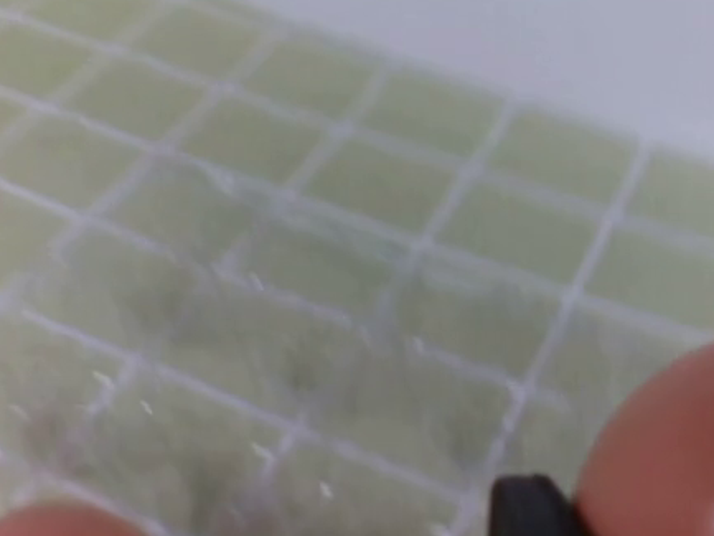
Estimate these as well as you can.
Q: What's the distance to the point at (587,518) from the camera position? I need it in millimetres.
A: 111
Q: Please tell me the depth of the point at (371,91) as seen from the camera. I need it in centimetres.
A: 38.0
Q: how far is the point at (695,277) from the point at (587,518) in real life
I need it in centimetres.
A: 22.7
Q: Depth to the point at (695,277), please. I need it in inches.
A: 12.6
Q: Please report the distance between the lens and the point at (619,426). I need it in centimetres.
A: 11.6
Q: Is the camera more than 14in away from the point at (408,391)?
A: no
